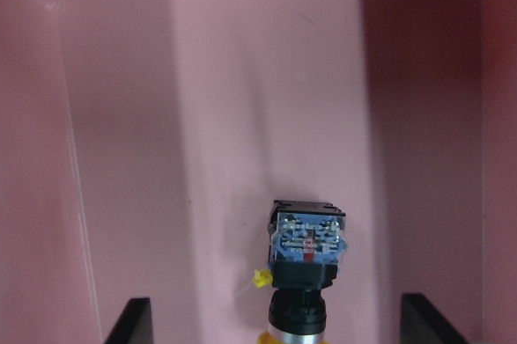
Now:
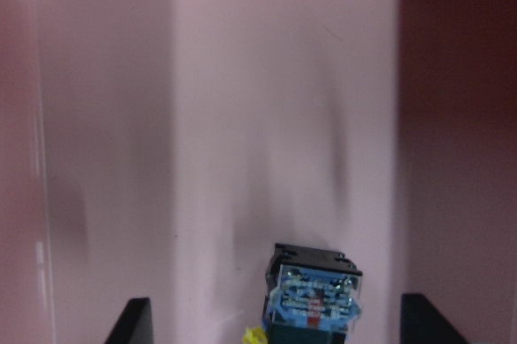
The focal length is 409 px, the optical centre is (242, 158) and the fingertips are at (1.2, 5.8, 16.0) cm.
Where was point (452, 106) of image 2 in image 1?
[415, 72]
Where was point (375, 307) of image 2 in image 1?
[363, 247]
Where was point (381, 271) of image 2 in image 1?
[365, 217]
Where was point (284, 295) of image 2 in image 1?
[282, 237]
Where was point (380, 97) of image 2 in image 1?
[351, 69]
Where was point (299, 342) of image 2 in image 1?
[298, 275]
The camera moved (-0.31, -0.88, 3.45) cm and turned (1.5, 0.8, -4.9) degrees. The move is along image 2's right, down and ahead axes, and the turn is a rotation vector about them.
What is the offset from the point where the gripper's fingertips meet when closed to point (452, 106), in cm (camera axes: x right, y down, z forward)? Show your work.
In image 1: (415, 72)
Lens distortion: small
Corrected for the turn = (415, 72) rotated by (-1.5, -0.8, 4.9) degrees = (414, 98)
Parallax in x = 414 - 452 = -38 px
Pixels from centre = 414 - 242 = 172 px
Depth = (focal length × move right - pixels from centre × move ahead) / parallax = (409 × (-0.31) - 172 × 3.45) / (-38) = (-126.79 - 593.4) / (-38) = -720.19 / (-38) = 19.0 cm
Right of the camera = (x - centre x) × depth / focal length = (452 - 242) × 19.0 / 409 = 9.8 cm
Down from the camera = (y - centre y) × depth / focal length = (106 - 158) × 19.0 / 409 = -2.4 cm
From the fingertips = (right, down, depth) - fingertips = (9.8, -2.4, 19.0) - (1.2, 5.8, 16.0) = (8.6, -8.2, 3.0) cm
Between the fingers? no
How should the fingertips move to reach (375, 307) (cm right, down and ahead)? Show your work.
In image 1: (363, 247)
Lens distortion: small
Corrected for the turn = (363, 247) rotated by (-1.5, -0.8, 4.9) degrees = (349, 268)
Parallax in y = 268 - 307 = -39 px
Pixels from centre = 268 - 158 = 110 px
Depth = (focal length × move down - pixels from centre × move ahead) / parallax = (409 × (-0.88) - 110 × 3.45) / (-39) = (-359.92 - 379.5) / (-39) = -739.42 / (-39) = 19.0 cm
Right of the camera = (x - centre x) × depth / focal length = (375 - 242) × 19.0 / 409 = 6.2 cm
Down from the camera = (y - centre y) × depth / focal length = (307 - 158) × 19.0 / 409 = 6.9 cm
From the fingertips = (right, down, depth) - fingertips = (6.2, 6.9, 19.0) - (1.2, 5.8, 16.0) = (5.0, 1.1, 3.0) cm
Between the fingers? no
